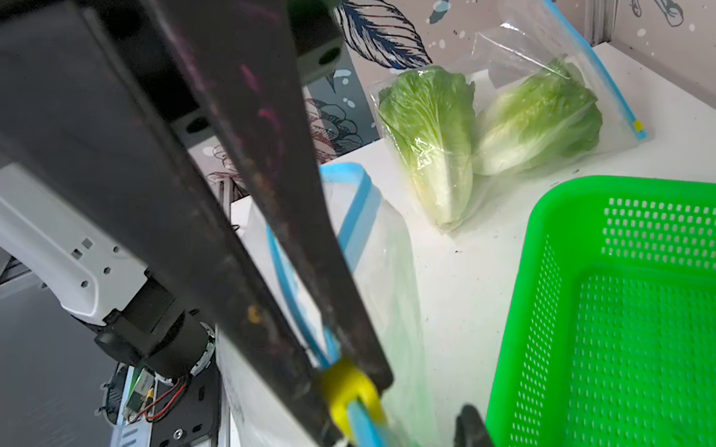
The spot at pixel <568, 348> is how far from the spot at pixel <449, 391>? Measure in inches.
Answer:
4.9
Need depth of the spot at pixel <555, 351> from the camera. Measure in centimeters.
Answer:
39.9
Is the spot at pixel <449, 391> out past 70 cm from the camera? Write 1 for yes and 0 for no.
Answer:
0
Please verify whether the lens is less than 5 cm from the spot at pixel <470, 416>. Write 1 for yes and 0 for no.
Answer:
0
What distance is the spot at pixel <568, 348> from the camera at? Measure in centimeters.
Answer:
40.6
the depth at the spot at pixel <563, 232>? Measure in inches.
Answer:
16.4
